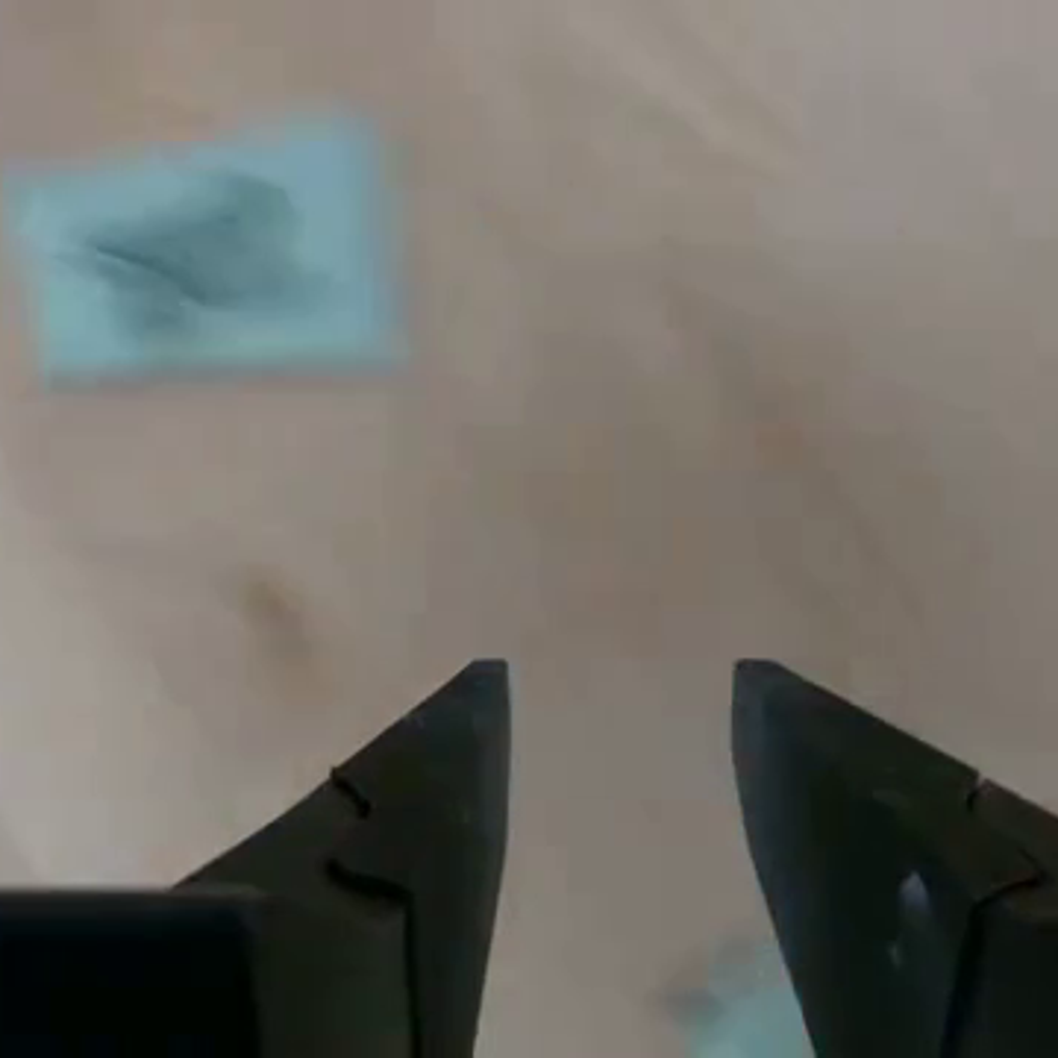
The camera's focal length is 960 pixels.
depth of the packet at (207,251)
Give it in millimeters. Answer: Close to 147 mm.
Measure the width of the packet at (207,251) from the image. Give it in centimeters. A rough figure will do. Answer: Maybe 3 cm.
